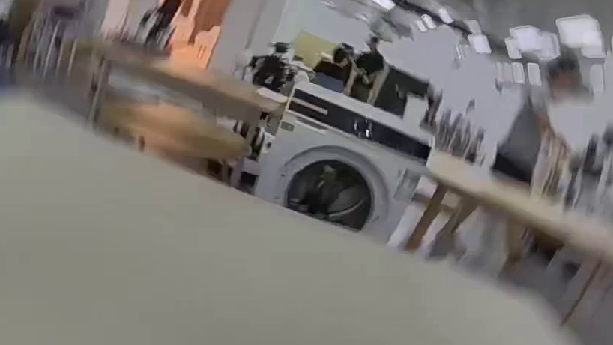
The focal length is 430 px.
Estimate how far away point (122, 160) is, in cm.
95.2
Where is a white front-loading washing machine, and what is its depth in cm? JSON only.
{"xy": [345, 162], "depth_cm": 162.1}
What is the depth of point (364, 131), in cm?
158.9
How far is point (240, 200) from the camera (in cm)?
105.8
